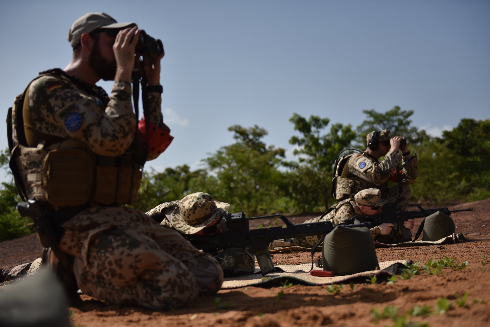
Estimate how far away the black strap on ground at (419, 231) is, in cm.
609.4
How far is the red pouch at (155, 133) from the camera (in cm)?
304.1
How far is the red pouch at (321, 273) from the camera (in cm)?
354.7
